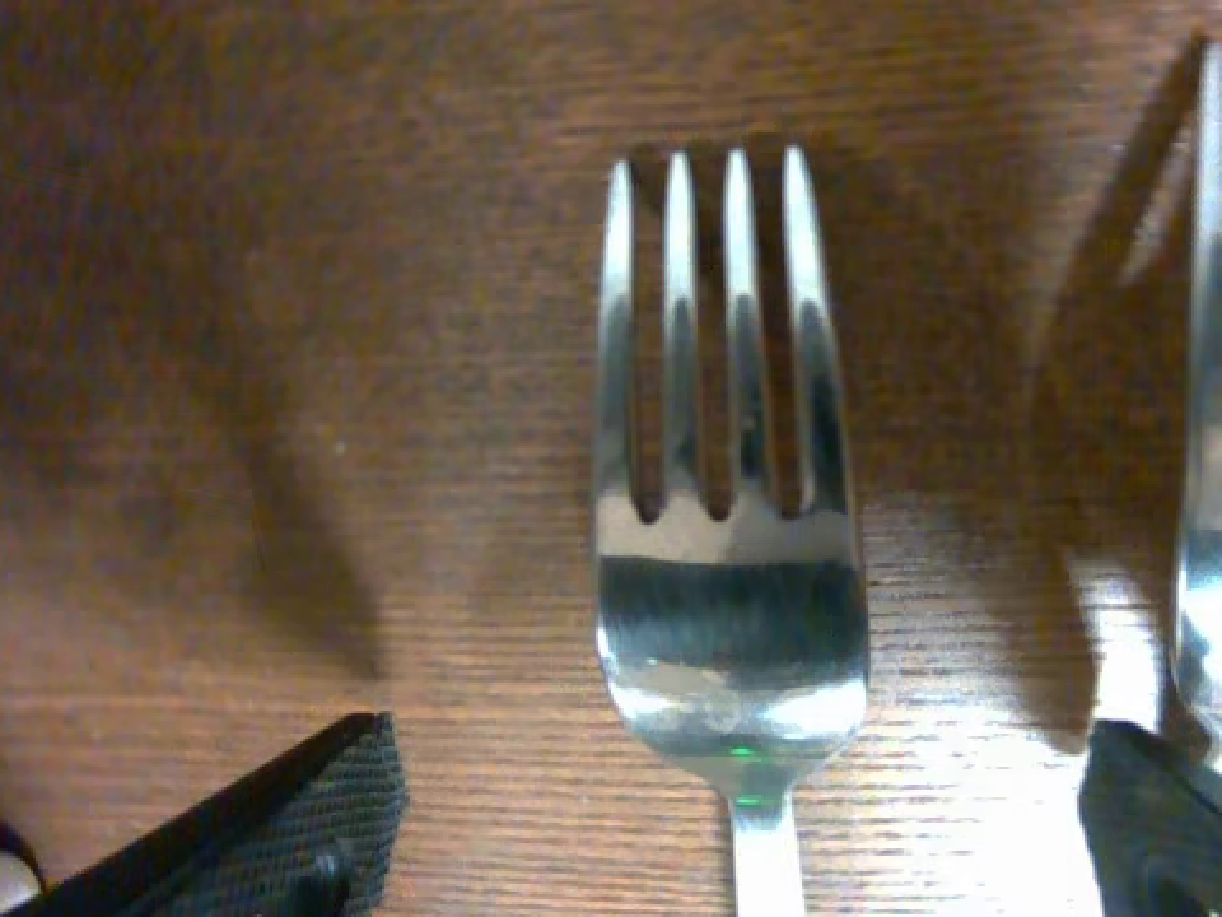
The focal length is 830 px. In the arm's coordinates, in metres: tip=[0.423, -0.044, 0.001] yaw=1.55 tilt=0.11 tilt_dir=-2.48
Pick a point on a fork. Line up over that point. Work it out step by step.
Fork: at (731, 638)
Where the gripper would land: (731, 758)
Gap right in the image: about 0.001 m
Gap up in the image: about 0.021 m
Image right, in the arm's axes = (cos(yaw), sin(yaw)) = (cos(1.55), sin(1.55)) = (0.021, 1.000)
Image up, in the arm's axes = (-sin(yaw), cos(yaw)) = (-1.000, 0.021)
Move = gap right * image right + gap up * image up = 0.001 * (0.021, 1.000) + 0.021 * (-1.000, 0.021) = (-0.021, 0.001) m
Goal = tip + move = (0.423, -0.044) + (-0.021, 0.001) = (0.402, -0.043) m
Distance to move = sqrt((-0.021)^2 + 0.001^2) = 0.021 m
Lined up to begin with (within 0.02 m)? 0.021 >= 0.02, so no
